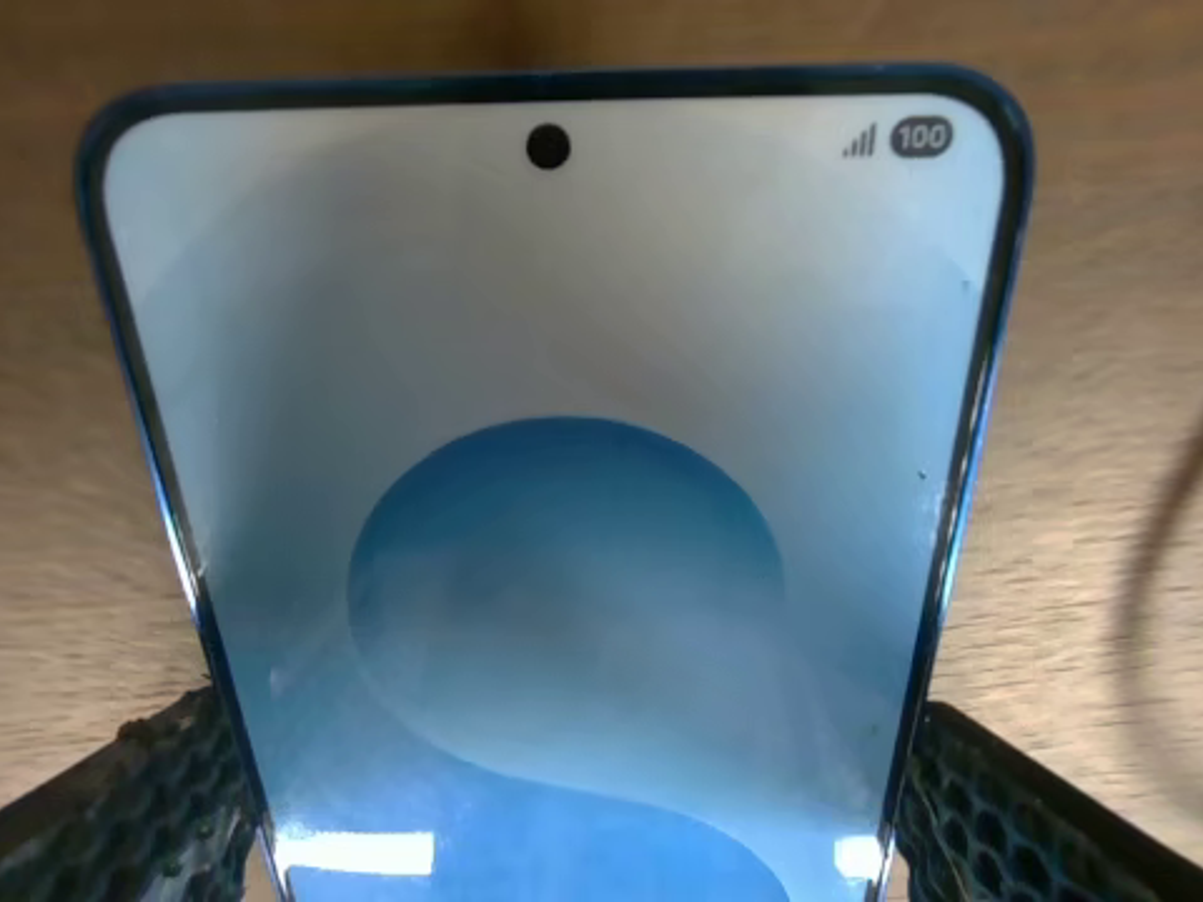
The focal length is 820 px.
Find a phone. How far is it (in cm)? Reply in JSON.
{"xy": [560, 324], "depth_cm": 6.7}
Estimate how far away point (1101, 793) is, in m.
0.157
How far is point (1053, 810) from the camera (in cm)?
6.9
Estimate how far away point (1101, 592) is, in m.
0.140
